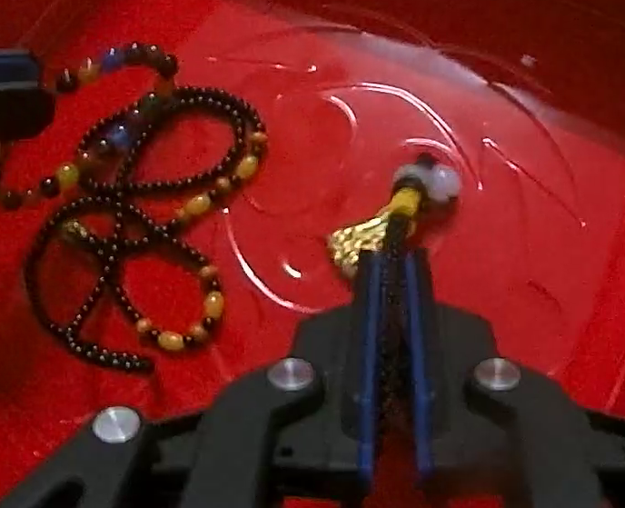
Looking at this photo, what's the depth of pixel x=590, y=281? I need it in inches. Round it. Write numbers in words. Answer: six inches
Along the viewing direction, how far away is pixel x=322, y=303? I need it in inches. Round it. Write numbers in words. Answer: six inches
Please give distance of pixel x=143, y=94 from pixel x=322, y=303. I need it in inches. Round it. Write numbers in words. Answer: four inches
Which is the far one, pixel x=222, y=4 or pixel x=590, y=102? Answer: pixel x=222, y=4
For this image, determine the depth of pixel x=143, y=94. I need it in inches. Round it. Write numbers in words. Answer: eight inches
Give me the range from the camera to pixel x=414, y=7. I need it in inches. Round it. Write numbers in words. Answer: seven inches
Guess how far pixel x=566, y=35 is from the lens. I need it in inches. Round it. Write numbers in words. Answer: seven inches
